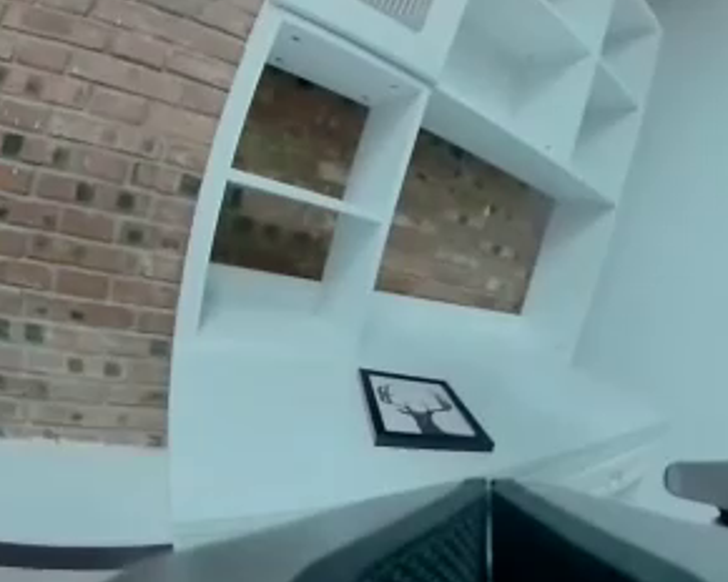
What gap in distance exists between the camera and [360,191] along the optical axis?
755 millimetres

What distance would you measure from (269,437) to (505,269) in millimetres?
1039

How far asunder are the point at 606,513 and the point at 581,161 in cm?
118.7

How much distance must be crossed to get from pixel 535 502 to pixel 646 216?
1.309 m

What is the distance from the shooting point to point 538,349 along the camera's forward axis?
107.6 centimetres

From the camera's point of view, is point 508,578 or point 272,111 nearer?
point 508,578

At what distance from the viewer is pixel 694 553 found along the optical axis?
4.4cm

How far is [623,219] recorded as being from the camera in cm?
106.7

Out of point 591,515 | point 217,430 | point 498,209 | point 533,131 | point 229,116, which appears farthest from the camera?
point 498,209

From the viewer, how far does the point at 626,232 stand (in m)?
1.057

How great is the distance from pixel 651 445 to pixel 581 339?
554 millimetres

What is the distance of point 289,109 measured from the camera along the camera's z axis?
2.720 feet

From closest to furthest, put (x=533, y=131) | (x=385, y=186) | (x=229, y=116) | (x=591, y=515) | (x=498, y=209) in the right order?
1. (x=591, y=515)
2. (x=229, y=116)
3. (x=385, y=186)
4. (x=533, y=131)
5. (x=498, y=209)

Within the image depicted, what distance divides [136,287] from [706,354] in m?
1.471

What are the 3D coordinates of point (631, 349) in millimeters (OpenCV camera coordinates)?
(829, 193, 984)

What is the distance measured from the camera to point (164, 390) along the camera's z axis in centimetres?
88.5

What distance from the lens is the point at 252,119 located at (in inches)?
31.75

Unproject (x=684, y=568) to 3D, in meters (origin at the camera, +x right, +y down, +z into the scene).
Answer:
(0.052, 0.051, 0.041)

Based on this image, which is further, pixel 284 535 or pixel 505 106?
pixel 505 106

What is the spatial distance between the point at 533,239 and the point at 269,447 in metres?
1.160

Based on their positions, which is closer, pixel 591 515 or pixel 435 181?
pixel 591 515

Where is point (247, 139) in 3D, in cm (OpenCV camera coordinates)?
(-26.0, -32.0, 81.5)

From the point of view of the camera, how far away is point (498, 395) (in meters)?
0.629
